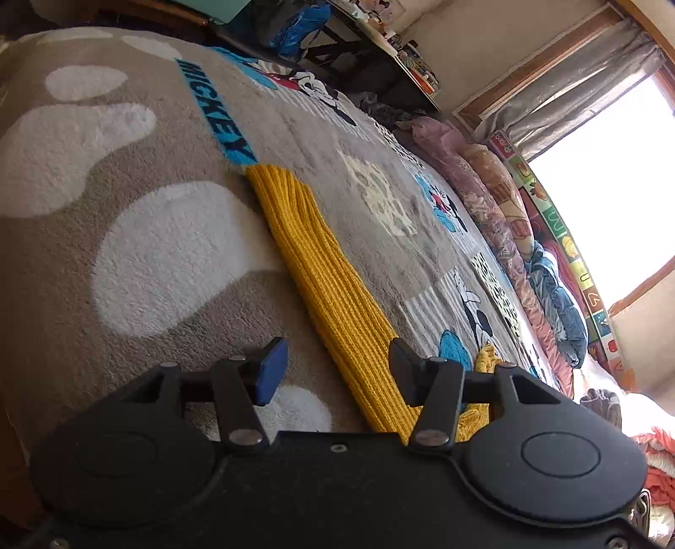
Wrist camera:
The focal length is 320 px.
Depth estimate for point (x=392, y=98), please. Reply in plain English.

From where the picture was taken, point (x=392, y=98) is about 176.9 cm away.

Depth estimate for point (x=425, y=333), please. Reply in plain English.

From where the picture was taken, point (x=425, y=333) is about 30.8 cm away.

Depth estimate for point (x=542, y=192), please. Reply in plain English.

From where the picture was taken, point (x=542, y=192) is about 143.1 cm away.

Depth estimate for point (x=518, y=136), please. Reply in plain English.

From where the picture was taken, point (x=518, y=136) is about 140.7 cm away.

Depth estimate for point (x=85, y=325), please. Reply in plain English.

From where the picture was taken, point (x=85, y=325) is about 9.5 cm away.

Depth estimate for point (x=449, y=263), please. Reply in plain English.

From where the picture was taken, point (x=449, y=263) is about 53.5 cm away.

